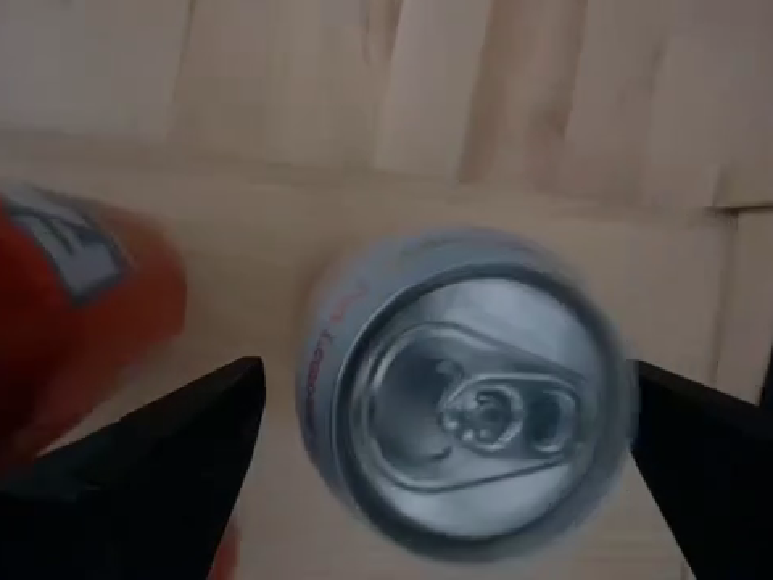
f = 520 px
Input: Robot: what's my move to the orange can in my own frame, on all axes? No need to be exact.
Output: left: 7 cm / up: 3 cm / back: 1 cm
